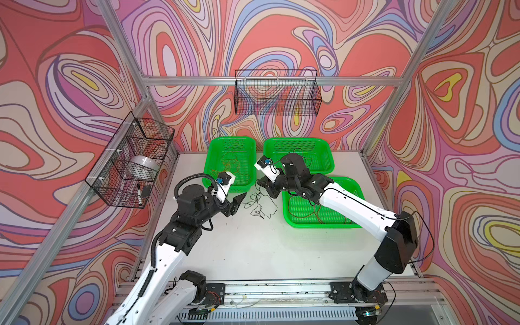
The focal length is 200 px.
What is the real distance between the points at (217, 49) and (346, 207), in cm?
81.4
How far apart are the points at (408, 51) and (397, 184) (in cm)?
60.3
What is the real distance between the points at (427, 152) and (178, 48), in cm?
112.0
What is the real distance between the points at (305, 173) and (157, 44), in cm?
80.8
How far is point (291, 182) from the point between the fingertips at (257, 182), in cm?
17.3
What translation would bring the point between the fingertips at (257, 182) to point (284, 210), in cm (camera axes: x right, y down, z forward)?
11.5, 12.9, 9.7
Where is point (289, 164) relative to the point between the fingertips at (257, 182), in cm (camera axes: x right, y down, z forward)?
10.1, -6.3, -17.5
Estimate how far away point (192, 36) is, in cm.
81.1
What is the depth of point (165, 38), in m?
0.807
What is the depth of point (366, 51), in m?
0.862
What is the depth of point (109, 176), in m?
0.681
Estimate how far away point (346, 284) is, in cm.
75.9
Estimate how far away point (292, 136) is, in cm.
121.4
